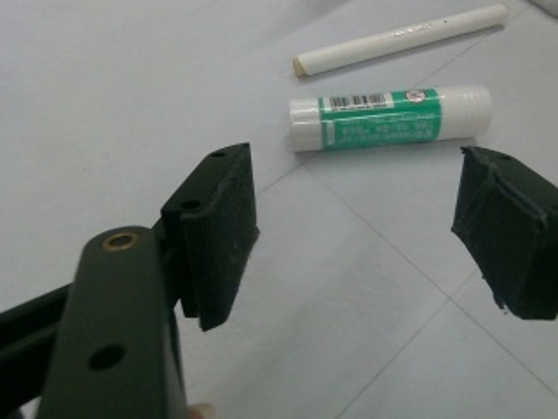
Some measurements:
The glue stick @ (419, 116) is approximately one inch in width.
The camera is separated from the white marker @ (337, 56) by nine inches.
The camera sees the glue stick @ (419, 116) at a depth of seven inches.
